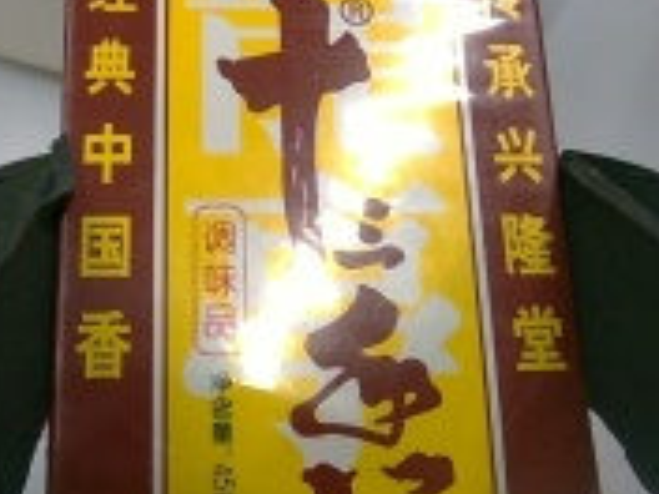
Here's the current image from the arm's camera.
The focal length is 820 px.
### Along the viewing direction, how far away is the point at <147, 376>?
7.8 cm

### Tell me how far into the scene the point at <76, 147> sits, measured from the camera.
8.4 cm

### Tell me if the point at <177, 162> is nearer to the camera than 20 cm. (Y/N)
Y

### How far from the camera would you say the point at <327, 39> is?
9.1 cm

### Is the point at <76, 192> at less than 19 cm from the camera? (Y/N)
Y

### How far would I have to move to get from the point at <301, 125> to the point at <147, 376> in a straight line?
3.1 cm

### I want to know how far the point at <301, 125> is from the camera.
8.8 cm

